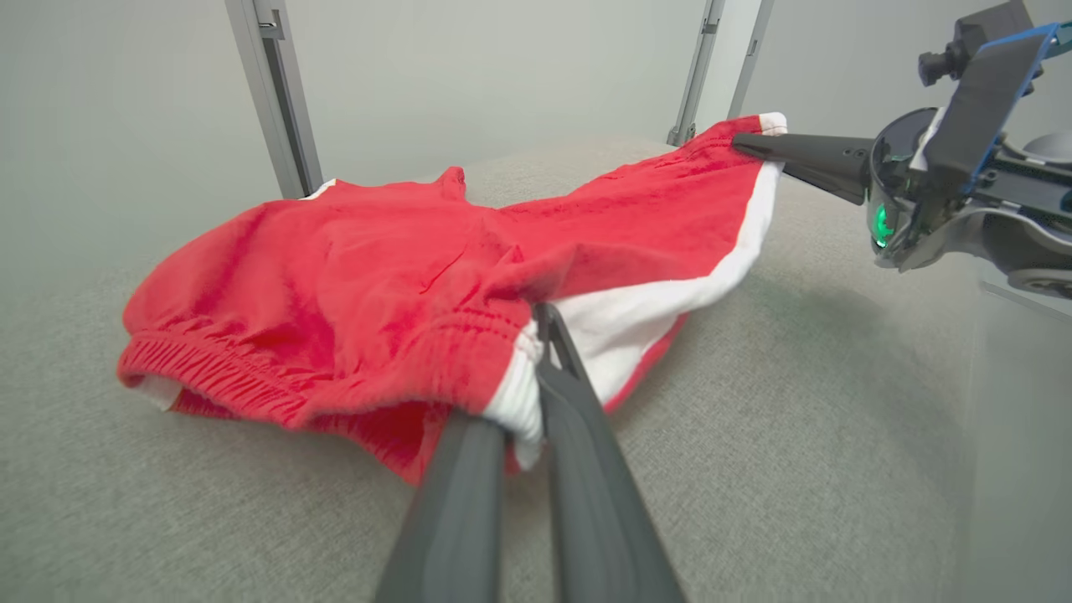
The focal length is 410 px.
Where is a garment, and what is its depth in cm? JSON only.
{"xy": [288, 304], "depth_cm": 18.8}
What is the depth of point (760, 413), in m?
0.205
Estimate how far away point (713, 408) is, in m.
0.204
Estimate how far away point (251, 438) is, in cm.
16.7
